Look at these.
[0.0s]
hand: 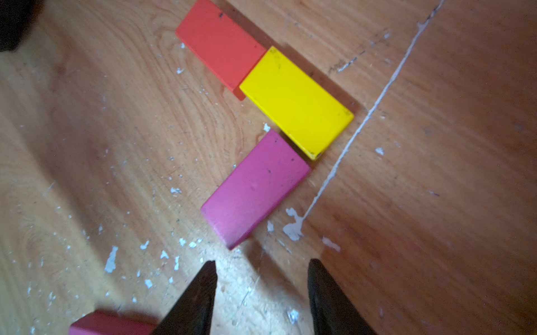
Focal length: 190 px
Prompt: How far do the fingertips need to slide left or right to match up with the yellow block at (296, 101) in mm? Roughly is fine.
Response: 16 mm to the right

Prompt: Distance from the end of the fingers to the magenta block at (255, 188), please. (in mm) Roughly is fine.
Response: approx. 39 mm

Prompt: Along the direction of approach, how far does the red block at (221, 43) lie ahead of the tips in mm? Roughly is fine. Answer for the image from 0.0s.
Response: approx. 72 mm

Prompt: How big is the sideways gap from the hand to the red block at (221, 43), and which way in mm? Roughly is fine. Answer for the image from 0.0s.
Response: 27 mm to the left

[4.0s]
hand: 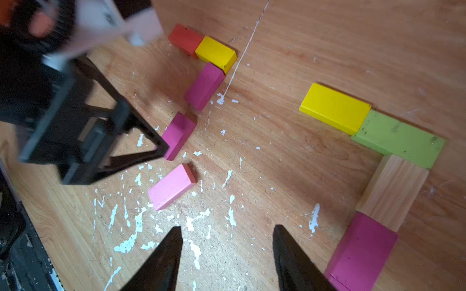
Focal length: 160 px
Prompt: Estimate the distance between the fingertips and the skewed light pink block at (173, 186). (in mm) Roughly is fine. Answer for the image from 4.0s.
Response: approx. 140 mm

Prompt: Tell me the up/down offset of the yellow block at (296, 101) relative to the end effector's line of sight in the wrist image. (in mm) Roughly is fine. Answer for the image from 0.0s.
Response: 71 mm up

